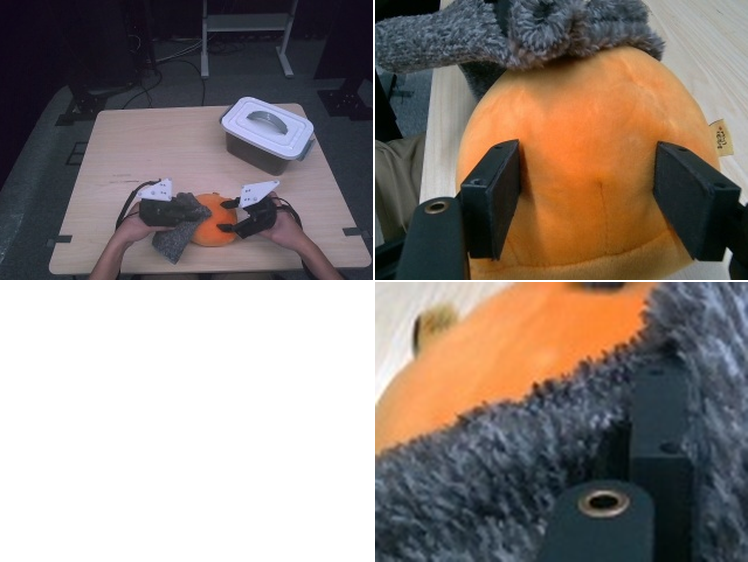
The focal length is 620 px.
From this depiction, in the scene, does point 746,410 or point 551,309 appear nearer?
point 746,410

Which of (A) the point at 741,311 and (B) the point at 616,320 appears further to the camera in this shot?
(B) the point at 616,320

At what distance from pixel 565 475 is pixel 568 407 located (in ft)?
0.04

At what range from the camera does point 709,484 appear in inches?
3.38

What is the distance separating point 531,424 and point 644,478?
0.03m

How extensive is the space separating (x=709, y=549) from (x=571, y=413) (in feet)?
0.10

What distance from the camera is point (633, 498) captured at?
70mm

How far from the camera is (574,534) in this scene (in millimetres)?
66

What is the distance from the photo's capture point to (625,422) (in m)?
0.10

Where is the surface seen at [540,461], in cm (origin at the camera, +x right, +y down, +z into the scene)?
(-0.3, 0.6, 9.5)

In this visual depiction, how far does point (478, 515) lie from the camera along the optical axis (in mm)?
94

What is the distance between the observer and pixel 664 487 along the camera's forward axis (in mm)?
75

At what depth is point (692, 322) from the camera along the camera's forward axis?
106 mm

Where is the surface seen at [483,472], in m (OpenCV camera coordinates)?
(-0.011, 0.007, 0.095)

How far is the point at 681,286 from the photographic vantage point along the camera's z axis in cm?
11.9

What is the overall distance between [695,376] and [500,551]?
0.04m

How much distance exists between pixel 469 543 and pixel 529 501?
0.39 inches

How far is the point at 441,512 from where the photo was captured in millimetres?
94

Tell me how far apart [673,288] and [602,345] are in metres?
0.03

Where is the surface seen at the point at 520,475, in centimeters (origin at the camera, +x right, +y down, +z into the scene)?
(-0.6, 0.8, 9.5)
